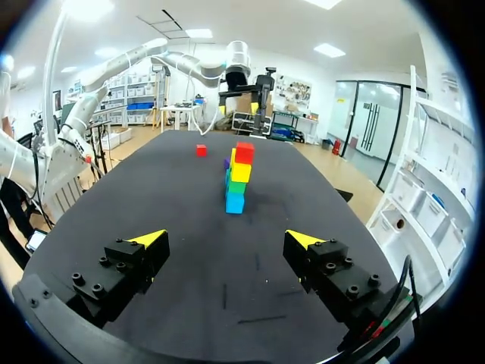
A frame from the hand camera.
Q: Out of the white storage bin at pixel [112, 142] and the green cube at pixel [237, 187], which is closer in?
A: green cube
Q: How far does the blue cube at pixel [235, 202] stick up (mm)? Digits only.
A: 33
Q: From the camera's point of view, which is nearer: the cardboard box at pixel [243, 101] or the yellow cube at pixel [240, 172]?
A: yellow cube
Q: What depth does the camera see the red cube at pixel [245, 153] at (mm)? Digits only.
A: 270
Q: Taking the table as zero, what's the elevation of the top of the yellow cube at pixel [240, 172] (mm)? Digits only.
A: 88
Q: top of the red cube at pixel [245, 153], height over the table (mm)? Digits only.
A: 118
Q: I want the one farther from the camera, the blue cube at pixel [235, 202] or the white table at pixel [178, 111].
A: white table
